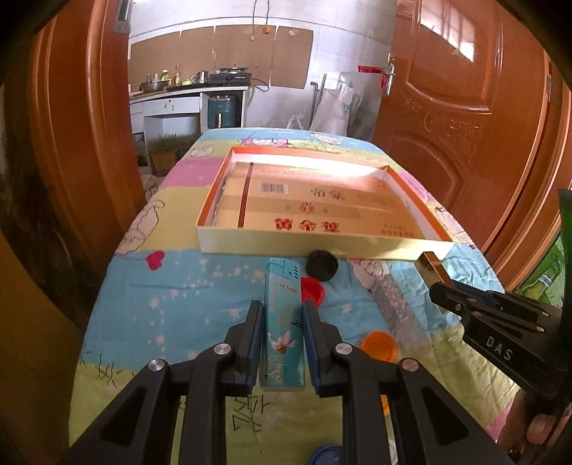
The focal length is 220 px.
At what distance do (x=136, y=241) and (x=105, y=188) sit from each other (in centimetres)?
7.2

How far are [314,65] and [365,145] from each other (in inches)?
65.41

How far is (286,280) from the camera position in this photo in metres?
0.13

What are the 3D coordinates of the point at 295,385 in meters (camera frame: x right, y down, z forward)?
(0.006, 0.067, 0.093)

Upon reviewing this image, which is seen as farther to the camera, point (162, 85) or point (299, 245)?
point (162, 85)

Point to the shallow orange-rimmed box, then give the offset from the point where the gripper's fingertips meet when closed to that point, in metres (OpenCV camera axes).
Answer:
(286,245), offset (0.002, -0.039, 0.075)

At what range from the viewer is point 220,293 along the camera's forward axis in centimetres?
17.7

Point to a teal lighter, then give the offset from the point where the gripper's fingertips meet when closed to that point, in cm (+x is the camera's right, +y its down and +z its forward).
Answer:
[282, 322], offset (0.0, 0.4, -1.7)

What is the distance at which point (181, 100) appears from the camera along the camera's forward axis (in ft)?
3.97

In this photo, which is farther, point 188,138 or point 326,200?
point 188,138

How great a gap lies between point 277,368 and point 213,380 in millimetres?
44

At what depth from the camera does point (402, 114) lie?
733 millimetres

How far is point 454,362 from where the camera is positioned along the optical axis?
138 mm

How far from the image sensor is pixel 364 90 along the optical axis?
1270 mm

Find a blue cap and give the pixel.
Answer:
[327,456]

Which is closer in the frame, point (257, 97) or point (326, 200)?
point (326, 200)

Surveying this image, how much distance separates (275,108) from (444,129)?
64.60 inches

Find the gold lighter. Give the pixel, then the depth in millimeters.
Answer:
(433,267), 163 millimeters

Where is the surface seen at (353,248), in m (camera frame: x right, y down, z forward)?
(0.070, -0.001, 0.213)

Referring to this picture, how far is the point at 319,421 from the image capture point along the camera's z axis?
0.367 feet

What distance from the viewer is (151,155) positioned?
1.50m
